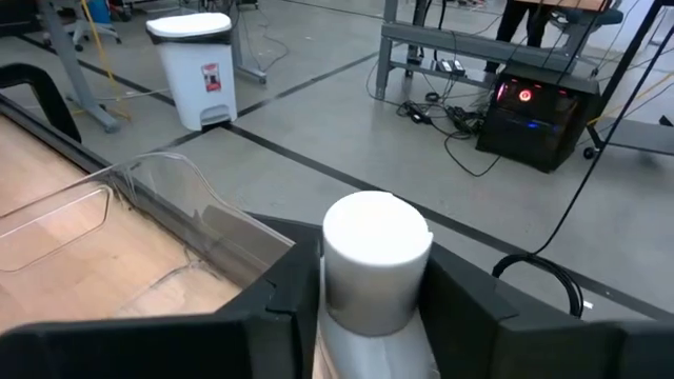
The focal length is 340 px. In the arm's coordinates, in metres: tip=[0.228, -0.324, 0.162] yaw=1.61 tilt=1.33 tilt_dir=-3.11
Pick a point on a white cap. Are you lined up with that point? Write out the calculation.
White cap: pixel (376, 242)
Spot straight below the gripper: below the picture
Error right in the picture: about -0.004 m
Error up in the picture: about -0.025 m (measured parallel to the ground, though from here the point appears above the landing spot)
Picture right, in the arm's axes = (cos(yaw), sin(yaw)) = (cos(1.61), sin(1.61)) = (-0.039, 0.999)
Picture up, in the arm's axes = (-sin(yaw), cos(yaw)) = (-0.999, -0.039)
Move = error right * picture right + error up * picture up = -0.004 * (-0.039, 0.999) + (-0.025) * (-0.999, -0.039) = (0.025, -0.003) m
Goal = tip + move = (0.228, -0.324) + (0.025, -0.003) = (0.253, -0.327) m
Length of the move = sqrt(0.025^2 + (-0.003)^2) = 0.025 m
Lined up (within 0.02 m)? 0.025 >= 0.02, so no
